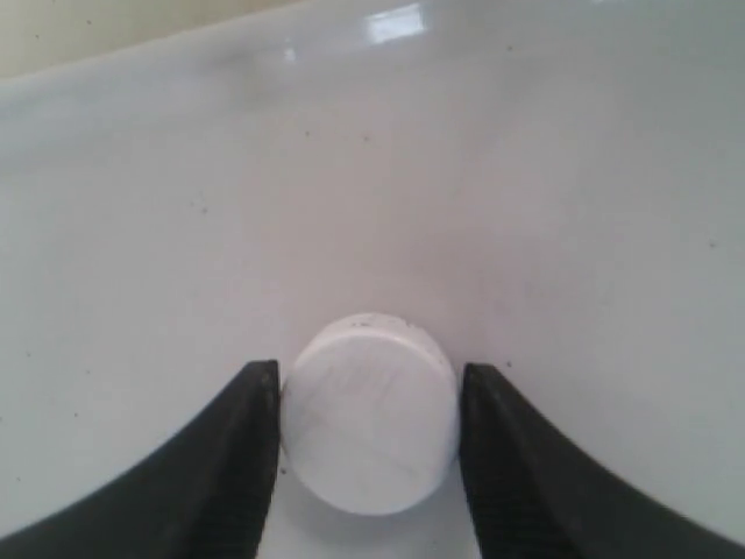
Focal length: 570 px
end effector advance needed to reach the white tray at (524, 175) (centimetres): 2.5
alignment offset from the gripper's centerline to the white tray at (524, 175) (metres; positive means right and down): (0.033, -0.043)
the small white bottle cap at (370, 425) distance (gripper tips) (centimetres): 1.4
